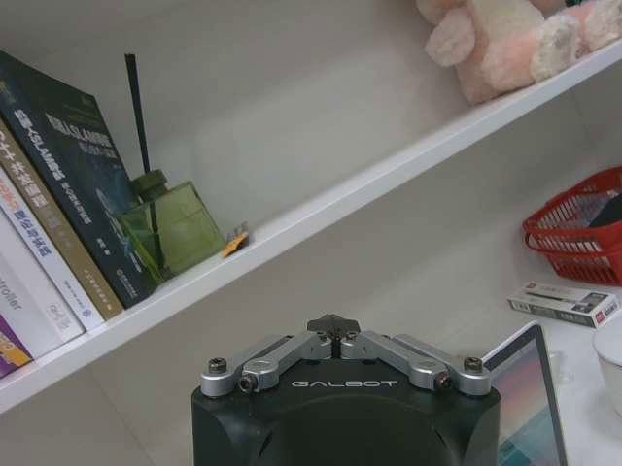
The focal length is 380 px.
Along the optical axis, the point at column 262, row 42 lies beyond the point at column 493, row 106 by 0.085m.
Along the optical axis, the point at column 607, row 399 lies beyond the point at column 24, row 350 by 0.081m.
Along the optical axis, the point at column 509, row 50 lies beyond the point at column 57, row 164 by 0.135m.
